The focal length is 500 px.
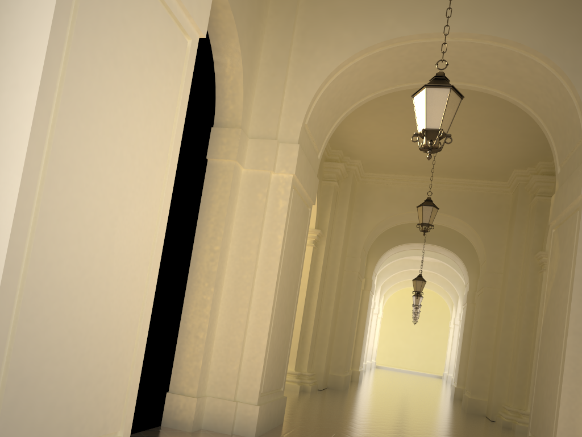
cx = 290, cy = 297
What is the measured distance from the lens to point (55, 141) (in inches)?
100

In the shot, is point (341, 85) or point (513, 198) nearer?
point (341, 85)

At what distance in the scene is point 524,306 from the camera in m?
12.3

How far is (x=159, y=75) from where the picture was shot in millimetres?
3370

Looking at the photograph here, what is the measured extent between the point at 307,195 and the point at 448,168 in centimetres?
756

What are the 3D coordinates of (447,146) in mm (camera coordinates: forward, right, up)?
(12347, 3884, 3753)

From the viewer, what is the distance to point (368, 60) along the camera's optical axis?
7051mm

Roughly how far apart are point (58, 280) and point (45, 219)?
338 mm

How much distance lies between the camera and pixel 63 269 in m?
2.71

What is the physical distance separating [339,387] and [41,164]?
13.0 meters

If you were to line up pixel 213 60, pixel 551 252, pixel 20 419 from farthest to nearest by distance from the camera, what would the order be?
pixel 551 252 → pixel 213 60 → pixel 20 419

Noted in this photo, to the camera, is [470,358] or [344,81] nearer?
[344,81]

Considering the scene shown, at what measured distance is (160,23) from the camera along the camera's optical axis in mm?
3302

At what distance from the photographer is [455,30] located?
256 inches

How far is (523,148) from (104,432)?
1172 cm

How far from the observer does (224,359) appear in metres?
6.66

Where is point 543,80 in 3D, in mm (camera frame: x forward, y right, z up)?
(6609, 3354, 2884)

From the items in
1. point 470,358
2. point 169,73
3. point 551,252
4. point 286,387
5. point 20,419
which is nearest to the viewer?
point 20,419

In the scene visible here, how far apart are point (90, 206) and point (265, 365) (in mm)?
4197

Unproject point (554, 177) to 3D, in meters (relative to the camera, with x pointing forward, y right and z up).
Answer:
(12.16, 6.43, 2.93)

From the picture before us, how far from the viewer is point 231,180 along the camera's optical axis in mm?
6594

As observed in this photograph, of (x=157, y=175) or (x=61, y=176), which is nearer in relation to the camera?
(x=61, y=176)

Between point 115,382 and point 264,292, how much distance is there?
11.7 feet
